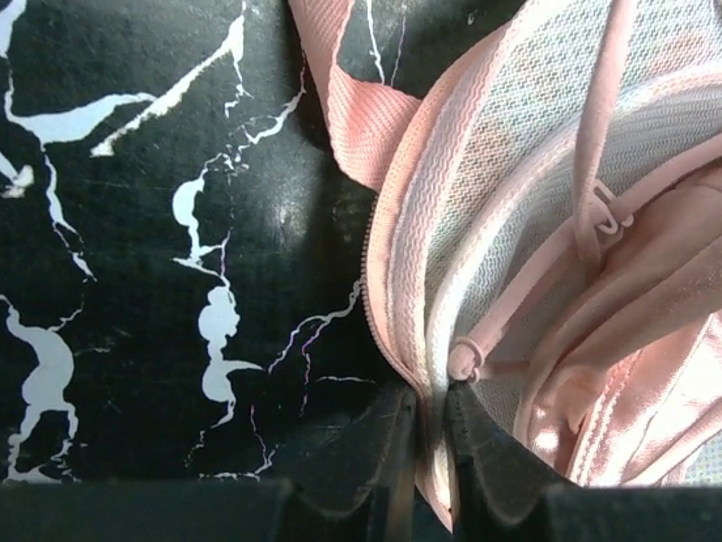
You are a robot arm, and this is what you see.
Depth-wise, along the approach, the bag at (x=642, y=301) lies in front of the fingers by 0.6 cm.
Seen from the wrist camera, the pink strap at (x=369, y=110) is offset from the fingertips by 1.2 cm left.
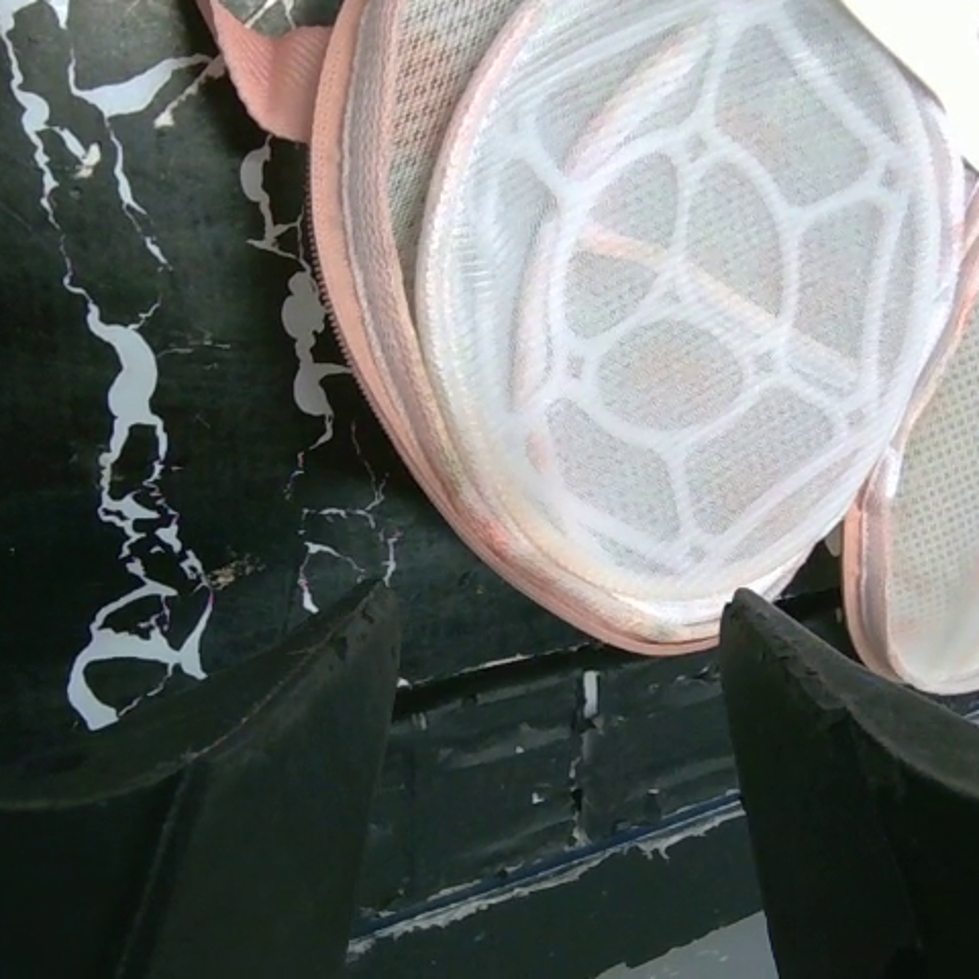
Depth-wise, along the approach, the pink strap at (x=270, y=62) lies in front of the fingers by 7.1 cm.
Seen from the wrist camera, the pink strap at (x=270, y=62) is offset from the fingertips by 4.9 cm left.
